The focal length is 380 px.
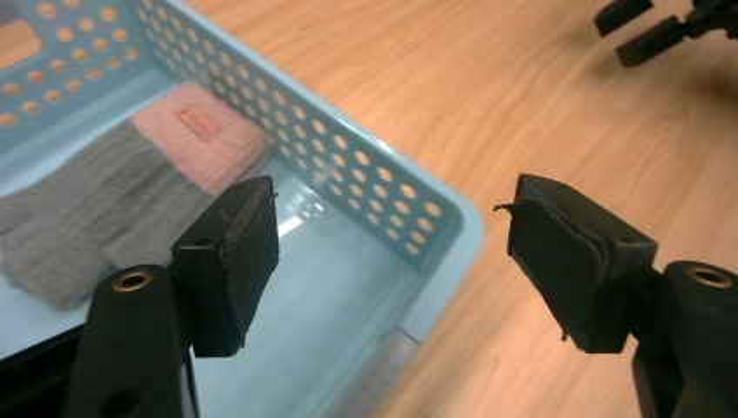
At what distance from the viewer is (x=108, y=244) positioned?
217 mm

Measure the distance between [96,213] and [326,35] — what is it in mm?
238

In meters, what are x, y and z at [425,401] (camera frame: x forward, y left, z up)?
(0.204, -0.032, -0.105)

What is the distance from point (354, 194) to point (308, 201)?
0.04m

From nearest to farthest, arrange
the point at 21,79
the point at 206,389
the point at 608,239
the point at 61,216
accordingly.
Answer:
1. the point at 608,239
2. the point at 206,389
3. the point at 61,216
4. the point at 21,79

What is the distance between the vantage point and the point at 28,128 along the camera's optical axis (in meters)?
0.26

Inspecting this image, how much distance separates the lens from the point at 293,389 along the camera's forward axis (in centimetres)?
20.2

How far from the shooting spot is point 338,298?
227mm

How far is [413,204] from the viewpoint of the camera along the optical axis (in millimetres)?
193

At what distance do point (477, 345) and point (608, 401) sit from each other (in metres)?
0.08

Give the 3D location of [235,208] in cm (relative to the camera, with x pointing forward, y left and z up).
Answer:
(8.4, 2.9, 0.0)

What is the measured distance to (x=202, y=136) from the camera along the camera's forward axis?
0.23 metres

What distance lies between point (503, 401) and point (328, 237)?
0.14 m

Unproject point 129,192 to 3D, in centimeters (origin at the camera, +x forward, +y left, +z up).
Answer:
(22.4, 14.2, 0.9)

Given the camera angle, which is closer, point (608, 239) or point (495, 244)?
point (608, 239)

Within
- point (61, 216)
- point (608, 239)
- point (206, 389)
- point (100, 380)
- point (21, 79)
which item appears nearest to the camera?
point (100, 380)

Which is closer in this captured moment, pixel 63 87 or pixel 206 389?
pixel 206 389

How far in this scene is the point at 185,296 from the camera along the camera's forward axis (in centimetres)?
7.1

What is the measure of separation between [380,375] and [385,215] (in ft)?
0.33

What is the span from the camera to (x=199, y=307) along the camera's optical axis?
7.2cm

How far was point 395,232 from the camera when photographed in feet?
0.73

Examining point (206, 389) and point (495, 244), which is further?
point (495, 244)

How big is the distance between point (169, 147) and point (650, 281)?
0.24 m
